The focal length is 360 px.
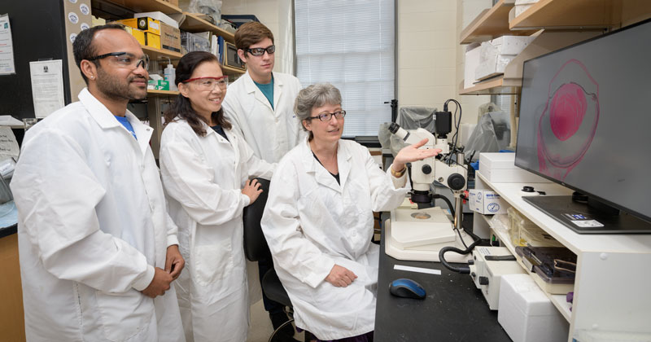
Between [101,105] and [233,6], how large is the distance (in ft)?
11.9

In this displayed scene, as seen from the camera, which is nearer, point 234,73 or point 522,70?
point 522,70

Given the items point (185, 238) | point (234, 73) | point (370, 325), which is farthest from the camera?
point (234, 73)

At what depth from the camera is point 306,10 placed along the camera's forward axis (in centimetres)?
448

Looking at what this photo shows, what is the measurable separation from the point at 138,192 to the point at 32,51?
1.18m

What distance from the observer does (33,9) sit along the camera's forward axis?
5.58ft

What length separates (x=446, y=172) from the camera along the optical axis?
1.49m

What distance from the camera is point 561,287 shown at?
2.64 ft

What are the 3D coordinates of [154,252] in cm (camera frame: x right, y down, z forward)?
(-57, 27, 120)

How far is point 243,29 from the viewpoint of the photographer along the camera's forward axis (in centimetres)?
185

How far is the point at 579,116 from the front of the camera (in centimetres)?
87

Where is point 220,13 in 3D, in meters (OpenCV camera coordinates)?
(-1.01, -1.51, 3.43)

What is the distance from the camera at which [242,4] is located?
13.8 ft

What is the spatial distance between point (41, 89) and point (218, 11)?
80.1 inches

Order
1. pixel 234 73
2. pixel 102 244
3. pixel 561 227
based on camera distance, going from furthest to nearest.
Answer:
1. pixel 234 73
2. pixel 102 244
3. pixel 561 227

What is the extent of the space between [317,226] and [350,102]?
10.6 ft

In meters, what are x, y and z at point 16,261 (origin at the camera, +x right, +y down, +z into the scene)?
(-1.25, 0.37, 1.45)

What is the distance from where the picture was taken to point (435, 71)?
4113 mm

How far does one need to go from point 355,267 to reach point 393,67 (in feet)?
11.3

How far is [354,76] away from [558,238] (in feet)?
12.9

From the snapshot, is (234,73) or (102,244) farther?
(234,73)

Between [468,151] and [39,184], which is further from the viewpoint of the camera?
[468,151]

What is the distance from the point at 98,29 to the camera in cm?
112
